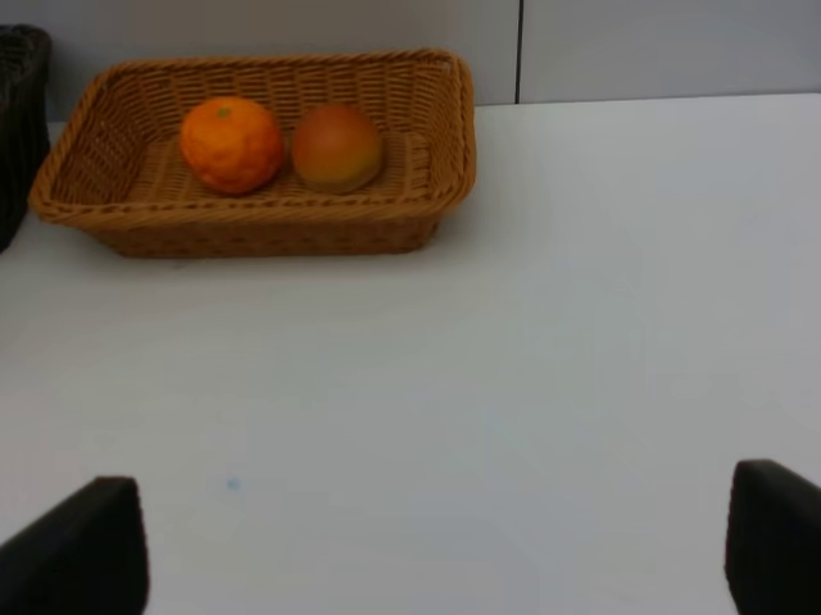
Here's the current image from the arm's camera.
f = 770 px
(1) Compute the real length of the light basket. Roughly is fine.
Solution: Probably 301 mm.
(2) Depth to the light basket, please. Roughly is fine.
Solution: Around 528 mm.
